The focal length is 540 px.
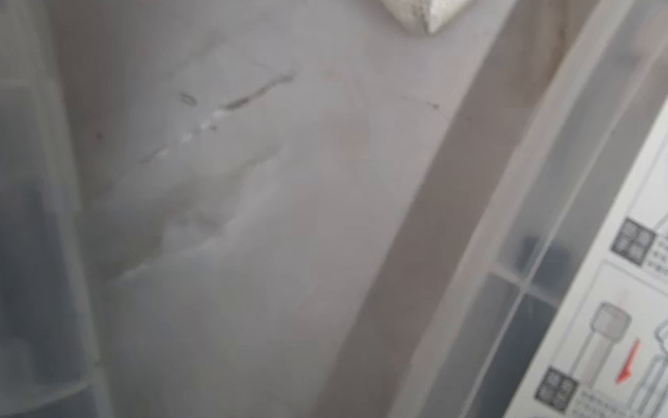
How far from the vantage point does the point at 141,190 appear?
4.07 inches

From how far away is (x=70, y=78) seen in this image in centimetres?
10.5

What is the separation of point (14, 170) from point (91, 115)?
0.52 inches

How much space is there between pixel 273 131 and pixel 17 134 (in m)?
0.039

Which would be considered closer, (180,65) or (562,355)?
(562,355)

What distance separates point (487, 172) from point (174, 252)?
0.178ft

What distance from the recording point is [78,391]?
4.02 inches

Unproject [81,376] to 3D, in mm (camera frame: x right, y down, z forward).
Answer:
(-38, 25, 103)

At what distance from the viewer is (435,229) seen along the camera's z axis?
0.090 meters

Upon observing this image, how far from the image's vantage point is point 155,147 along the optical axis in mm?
102

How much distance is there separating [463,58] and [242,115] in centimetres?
3.8

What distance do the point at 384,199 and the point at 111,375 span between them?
55 millimetres

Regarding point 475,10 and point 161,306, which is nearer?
point 475,10

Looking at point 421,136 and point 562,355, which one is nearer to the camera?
point 562,355

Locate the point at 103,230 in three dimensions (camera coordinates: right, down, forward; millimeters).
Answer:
(-36, 3, 106)

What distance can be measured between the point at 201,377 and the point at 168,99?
0.146 feet

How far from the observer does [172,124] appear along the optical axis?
101 mm

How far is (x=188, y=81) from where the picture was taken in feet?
0.325

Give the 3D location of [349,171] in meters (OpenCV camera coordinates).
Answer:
(0.004, -0.006, 0.093)

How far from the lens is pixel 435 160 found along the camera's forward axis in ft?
0.291

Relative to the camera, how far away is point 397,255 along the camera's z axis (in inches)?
3.63
